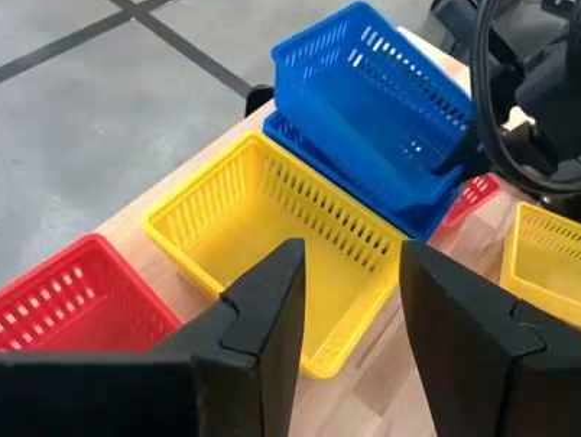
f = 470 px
Give me the in-plane correction for aiming the gripper at the red basket @ <78, 306>. Reply in plain English. Shift it 0.170 meters left and 0.128 meters down.
Is the fingertip distance to the yellow basket @ <255, 200> shorter than 0.8 meters? yes
How much space is there between your fingertips and the blue basket @ <416, 219>? Reply in plain English. Roughly 0.299 meters.
Work out how far the red basket @ <78, 306> is from the camera's viewpoint. Reply in plain English. The depth is 0.309 meters.
